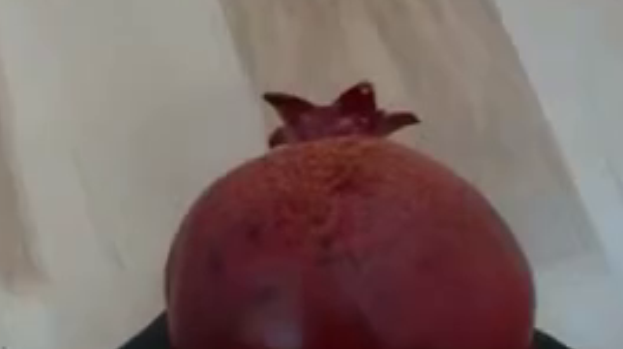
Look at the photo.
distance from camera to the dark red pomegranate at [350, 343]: 71 millimetres
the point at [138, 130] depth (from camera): 128 millimetres
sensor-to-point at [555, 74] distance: 128 millimetres
